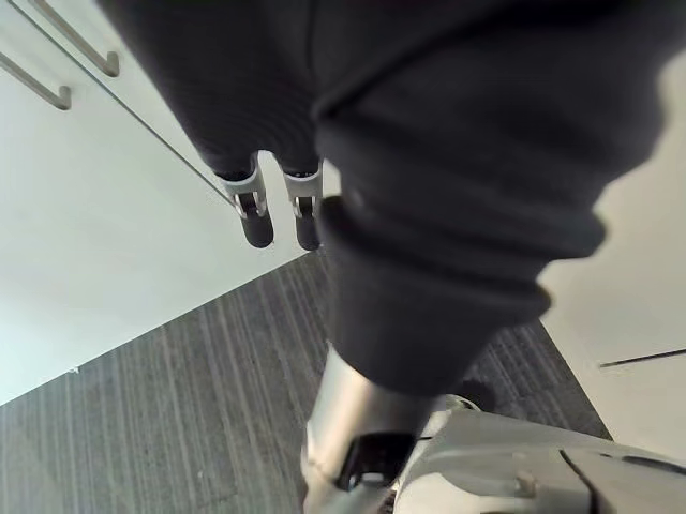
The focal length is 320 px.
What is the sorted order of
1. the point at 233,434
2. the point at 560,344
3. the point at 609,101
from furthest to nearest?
1. the point at 233,434
2. the point at 560,344
3. the point at 609,101

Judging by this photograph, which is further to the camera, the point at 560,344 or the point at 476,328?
the point at 560,344

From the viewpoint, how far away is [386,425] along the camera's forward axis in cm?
7.3

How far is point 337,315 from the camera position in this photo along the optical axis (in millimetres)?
73

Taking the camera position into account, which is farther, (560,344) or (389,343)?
(560,344)

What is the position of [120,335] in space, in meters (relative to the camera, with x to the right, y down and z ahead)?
(-0.513, 0.153, 0.714)

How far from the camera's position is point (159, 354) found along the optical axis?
27.80 inches

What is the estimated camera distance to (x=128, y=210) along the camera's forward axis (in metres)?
0.455

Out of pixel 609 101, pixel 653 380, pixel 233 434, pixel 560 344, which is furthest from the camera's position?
pixel 233 434

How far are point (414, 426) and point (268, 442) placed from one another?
24.28 inches

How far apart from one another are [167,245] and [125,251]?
62 mm

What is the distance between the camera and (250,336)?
2.184 ft

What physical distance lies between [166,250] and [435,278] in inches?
23.25

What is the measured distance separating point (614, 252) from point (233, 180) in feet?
0.896

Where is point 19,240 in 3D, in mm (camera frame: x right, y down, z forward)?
(-462, -36, 444)

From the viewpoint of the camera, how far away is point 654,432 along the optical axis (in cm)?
30.1

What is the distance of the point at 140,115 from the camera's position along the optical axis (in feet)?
1.110

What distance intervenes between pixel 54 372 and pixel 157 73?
0.977m

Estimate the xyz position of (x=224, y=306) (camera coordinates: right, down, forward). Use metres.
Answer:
(-0.279, 0.087, 0.700)

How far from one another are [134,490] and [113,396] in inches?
7.73

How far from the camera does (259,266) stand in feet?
2.203

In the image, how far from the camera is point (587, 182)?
66 millimetres
